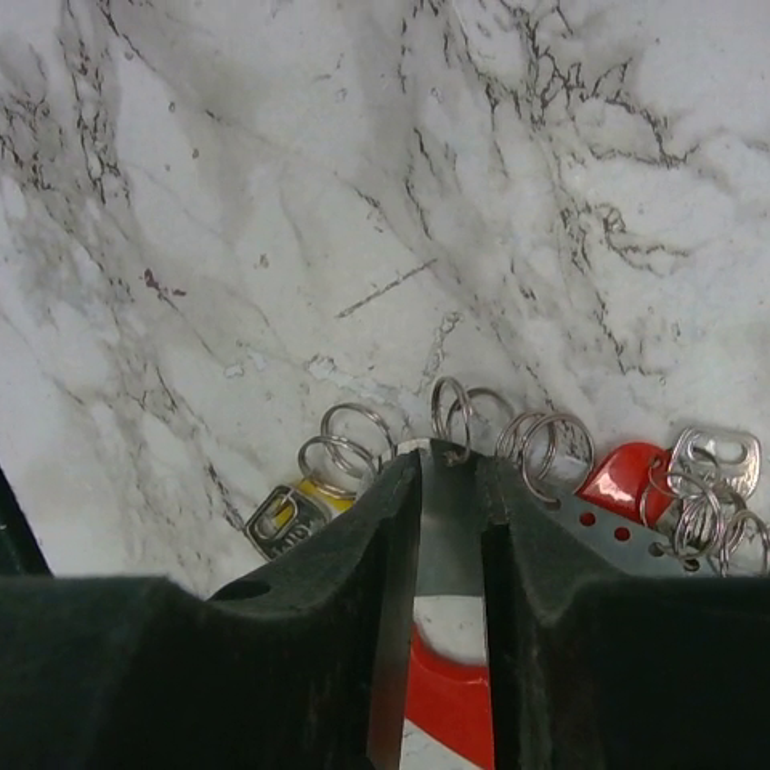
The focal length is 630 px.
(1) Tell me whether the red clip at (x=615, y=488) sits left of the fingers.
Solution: no
